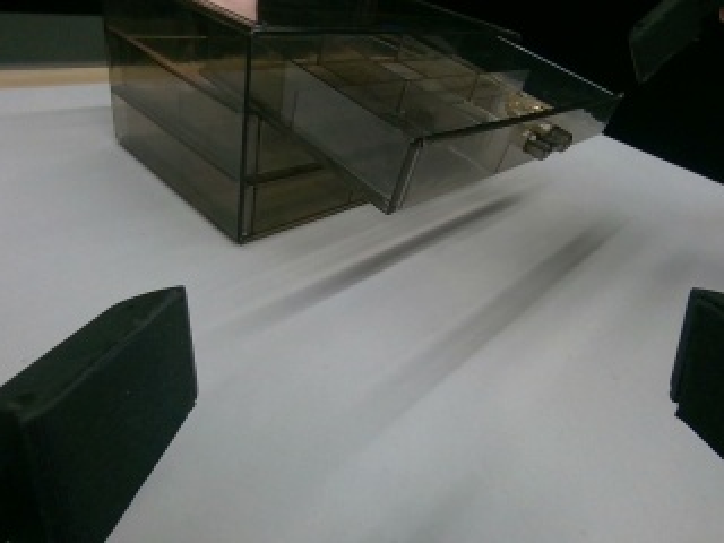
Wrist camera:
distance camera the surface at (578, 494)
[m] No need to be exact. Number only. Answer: 0.18
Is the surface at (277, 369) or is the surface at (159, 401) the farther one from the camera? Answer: surface at (277, 369)
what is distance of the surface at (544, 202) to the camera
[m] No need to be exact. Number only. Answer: 0.38
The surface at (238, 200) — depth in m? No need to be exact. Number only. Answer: 0.25
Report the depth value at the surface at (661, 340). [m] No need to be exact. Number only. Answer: 0.26
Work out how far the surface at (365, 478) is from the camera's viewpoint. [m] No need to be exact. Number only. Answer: 0.17
